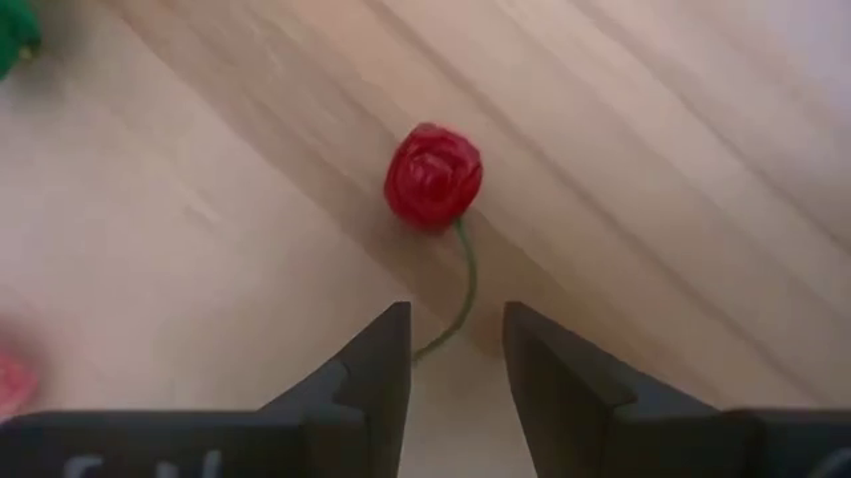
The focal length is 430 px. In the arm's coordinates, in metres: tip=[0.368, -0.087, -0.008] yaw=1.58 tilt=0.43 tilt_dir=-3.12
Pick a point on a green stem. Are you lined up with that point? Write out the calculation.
Green stem: at (456, 325)
Spot straight below the gripper: (461, 312)
Offset right in the image ≈ -0.001 m
Offset up in the image ≈ -0.003 m
Image right, in the arm's axes = (cos(yaw), sin(yaw)) = (cos(1.58), sin(1.58)) = (-0.009, 1.000)
Image up, in the arm's axes = (-sin(yaw), cos(yaw)) = (-1.000, -0.009)
Move = offset right · image right + offset up · image up = -0.001 · (-0.009, 1.000) + (-0.003) · (-1.000, -0.009) = (0.003, -0.001) m
New position = tip + move = (0.368, -0.087) + (0.003, -0.001) = (0.371, -0.088) m
Distance to move = √(0.003² + (-0.001)²) = 0.003 m
Lined up (within 0.02 m)? 0.003 < 0.02, so yes
